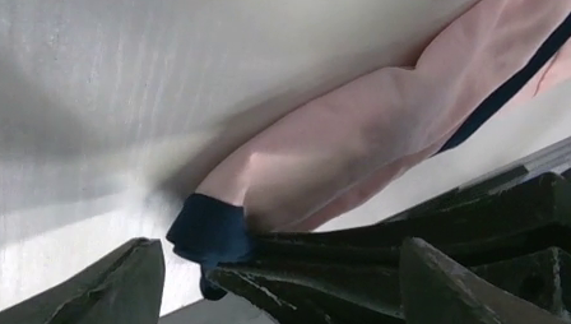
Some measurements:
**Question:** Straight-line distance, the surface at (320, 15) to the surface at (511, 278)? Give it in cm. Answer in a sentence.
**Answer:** The distance from the surface at (320, 15) to the surface at (511, 278) is 9.2 cm.

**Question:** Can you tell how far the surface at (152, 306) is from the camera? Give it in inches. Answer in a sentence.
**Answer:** The range from the camera to the surface at (152, 306) is 5.3 in.

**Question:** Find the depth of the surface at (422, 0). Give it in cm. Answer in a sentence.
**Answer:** In camera coordinates, the surface at (422, 0) has a depth of 17.6 cm.

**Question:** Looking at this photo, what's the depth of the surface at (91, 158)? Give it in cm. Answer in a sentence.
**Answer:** The surface at (91, 158) appears at a camera distance of 13.9 cm.

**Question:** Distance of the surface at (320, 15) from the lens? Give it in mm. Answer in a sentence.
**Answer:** The surface at (320, 15) appears at a camera distance of 151 mm.

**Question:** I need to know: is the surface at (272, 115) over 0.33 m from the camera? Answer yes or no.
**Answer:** No

